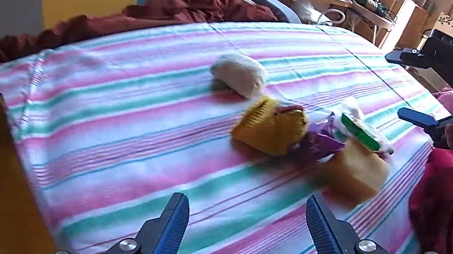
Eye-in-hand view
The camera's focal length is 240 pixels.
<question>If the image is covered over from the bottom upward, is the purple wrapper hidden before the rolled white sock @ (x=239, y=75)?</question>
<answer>yes</answer>
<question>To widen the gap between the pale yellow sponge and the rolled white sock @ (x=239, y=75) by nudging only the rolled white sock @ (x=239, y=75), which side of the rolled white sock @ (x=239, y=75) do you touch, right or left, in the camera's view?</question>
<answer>right</answer>
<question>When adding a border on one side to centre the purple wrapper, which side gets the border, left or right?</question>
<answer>right</answer>
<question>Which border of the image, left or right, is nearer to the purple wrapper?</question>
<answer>right</answer>
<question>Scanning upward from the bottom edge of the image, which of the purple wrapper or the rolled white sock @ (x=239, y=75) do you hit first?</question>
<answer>the purple wrapper</answer>
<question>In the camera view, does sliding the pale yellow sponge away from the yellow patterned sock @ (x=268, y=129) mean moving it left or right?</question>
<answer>right</answer>
